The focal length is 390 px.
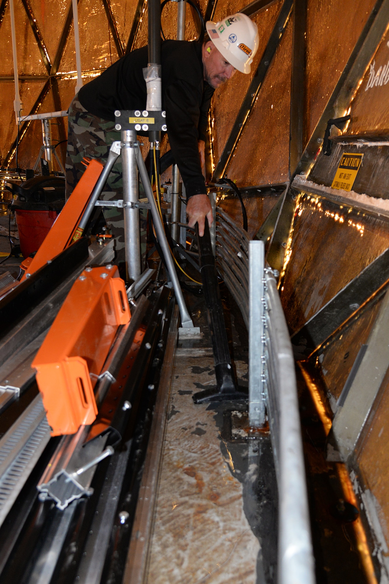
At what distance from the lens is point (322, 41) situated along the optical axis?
7.90 ft

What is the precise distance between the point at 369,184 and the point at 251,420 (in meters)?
1.08

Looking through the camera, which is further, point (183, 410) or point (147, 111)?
point (147, 111)

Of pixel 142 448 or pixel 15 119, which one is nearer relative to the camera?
pixel 142 448

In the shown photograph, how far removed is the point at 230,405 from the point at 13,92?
8.82 m

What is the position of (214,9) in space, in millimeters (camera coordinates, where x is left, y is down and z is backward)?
(-219, -3167, -4379)

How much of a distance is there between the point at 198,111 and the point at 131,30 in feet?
19.0

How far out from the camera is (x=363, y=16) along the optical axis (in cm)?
195

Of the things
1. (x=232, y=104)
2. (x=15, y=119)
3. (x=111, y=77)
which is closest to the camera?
(x=111, y=77)

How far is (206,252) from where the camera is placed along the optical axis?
81.7 inches

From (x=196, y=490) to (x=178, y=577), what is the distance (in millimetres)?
270

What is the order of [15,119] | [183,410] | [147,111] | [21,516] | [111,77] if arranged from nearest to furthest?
[21,516], [183,410], [147,111], [111,77], [15,119]

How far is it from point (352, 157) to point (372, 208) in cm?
46

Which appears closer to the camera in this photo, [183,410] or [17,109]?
[183,410]

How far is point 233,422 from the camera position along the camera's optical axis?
1511mm

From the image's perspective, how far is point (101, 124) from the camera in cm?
271

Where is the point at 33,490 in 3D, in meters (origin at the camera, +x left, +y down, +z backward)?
(0.42, 0.52, -1.02)

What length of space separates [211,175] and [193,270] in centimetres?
127

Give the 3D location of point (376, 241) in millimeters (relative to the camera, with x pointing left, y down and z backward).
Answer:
(-679, -190, -1460)

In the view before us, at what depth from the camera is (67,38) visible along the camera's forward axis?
24.6 feet

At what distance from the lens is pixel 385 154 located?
1.59 metres

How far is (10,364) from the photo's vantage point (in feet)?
4.44

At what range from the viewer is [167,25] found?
5684mm
